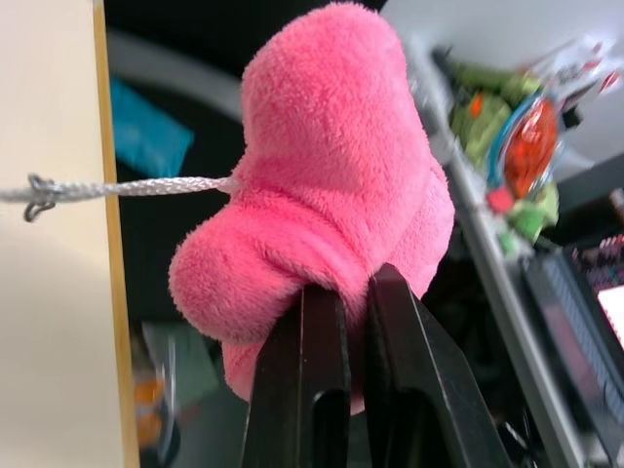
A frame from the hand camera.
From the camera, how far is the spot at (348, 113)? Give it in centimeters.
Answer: Estimated at 7.3 centimeters.
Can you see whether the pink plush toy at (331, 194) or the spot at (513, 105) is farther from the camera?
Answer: The spot at (513, 105), it's more distant.
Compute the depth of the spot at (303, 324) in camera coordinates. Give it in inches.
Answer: I'd estimate 2.6 inches.
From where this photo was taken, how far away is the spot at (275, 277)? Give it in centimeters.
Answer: The spot at (275, 277) sits about 7.3 centimeters away.
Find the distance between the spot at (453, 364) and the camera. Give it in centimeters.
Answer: Maybe 6.4 centimeters.
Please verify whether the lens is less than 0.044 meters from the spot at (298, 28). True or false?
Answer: false
